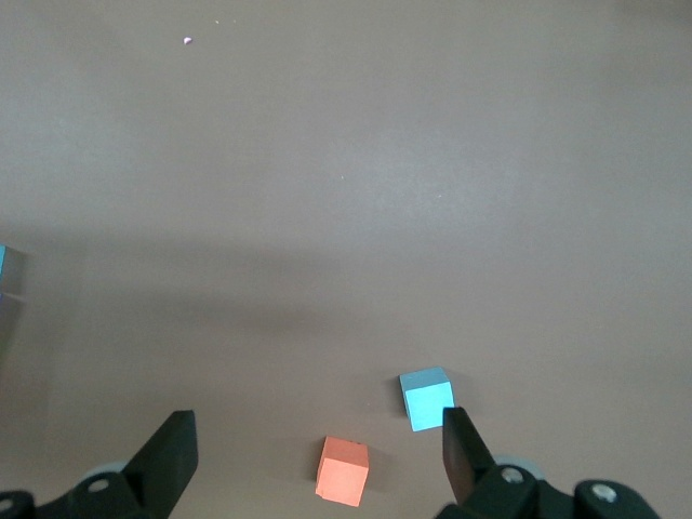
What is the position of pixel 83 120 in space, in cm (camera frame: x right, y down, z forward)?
(-35.6, -18.9, 55.7)

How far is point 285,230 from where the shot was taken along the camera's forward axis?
0.579m

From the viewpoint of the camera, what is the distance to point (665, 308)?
1.969ft

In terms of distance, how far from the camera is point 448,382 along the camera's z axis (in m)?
0.552

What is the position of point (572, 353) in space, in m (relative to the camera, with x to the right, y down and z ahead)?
(0.326, 0.134, 0.606)

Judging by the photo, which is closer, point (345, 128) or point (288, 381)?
point (345, 128)

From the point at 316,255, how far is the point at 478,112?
294 mm

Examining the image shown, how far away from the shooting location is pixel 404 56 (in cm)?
55.5

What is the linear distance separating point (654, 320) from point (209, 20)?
29.48 inches

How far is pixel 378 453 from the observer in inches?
24.36

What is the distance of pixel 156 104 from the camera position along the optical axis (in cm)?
55.6

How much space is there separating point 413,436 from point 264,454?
0.223 m

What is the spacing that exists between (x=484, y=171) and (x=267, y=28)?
0.348 m

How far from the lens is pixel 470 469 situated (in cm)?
11.4

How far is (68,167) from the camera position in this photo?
564 millimetres

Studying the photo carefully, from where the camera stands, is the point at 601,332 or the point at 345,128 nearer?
the point at 345,128
